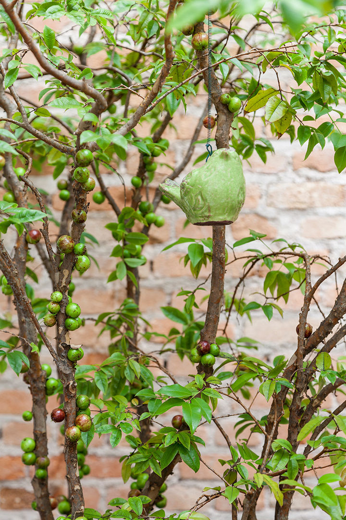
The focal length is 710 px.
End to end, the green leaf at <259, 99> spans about 5 cm.
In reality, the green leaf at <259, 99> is 2 cm wide.
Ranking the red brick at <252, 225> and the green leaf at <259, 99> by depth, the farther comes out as the red brick.
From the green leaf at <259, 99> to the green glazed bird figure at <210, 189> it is 20 cm.
